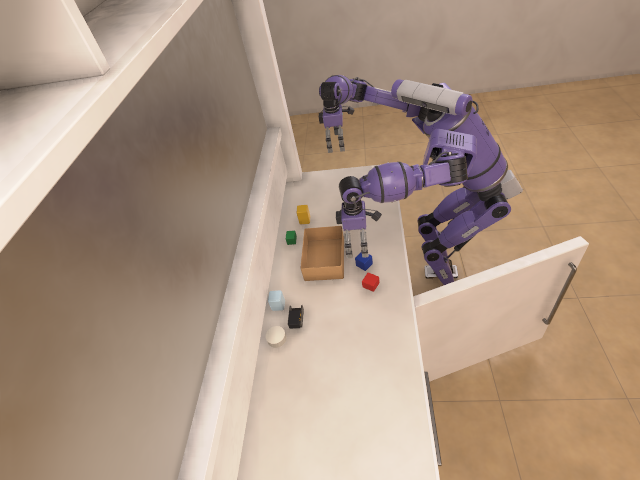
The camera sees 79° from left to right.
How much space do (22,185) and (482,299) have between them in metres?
1.577

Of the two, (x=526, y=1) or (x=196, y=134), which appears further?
(x=526, y=1)

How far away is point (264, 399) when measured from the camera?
1252 millimetres

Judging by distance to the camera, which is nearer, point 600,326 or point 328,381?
point 328,381

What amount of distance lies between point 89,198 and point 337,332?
0.947 metres

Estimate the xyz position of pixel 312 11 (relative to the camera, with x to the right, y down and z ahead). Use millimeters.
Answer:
(-69, -2114, 3620)

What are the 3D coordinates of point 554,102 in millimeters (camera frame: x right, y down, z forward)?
(2265, -1328, 3778)

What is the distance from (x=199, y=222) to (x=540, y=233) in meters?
2.494

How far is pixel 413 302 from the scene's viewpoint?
4.642ft

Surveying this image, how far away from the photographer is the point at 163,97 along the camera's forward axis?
0.892 meters

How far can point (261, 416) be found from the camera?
1.217 metres

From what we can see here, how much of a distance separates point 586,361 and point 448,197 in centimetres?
112.9

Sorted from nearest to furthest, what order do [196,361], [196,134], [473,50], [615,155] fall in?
[196,361] < [196,134] < [615,155] < [473,50]

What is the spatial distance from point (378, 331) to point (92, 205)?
3.253ft

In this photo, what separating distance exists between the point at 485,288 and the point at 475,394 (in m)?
0.808

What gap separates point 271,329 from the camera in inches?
54.76

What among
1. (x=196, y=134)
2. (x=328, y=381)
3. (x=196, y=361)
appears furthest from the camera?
(x=328, y=381)

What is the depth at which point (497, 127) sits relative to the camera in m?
3.640

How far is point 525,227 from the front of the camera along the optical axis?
108.89 inches

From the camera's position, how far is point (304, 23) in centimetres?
369.7

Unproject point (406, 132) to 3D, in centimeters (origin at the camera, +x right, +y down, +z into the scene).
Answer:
(84.3, -104.8, 381.3)

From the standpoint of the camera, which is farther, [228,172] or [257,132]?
[257,132]

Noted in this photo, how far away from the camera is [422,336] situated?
165.9 centimetres
